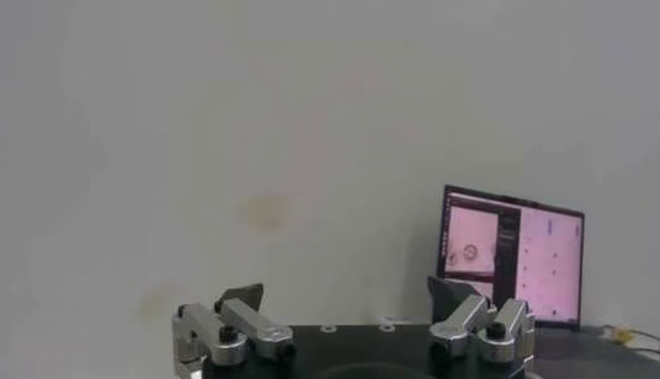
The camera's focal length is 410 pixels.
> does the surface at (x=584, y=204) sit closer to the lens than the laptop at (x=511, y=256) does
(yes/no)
No
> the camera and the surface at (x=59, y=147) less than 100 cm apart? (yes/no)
Yes
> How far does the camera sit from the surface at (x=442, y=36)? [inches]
32.1
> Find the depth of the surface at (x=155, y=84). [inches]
25.8
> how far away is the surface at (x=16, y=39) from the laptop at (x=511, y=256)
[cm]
90.2
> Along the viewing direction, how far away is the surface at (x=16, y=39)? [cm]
59.6
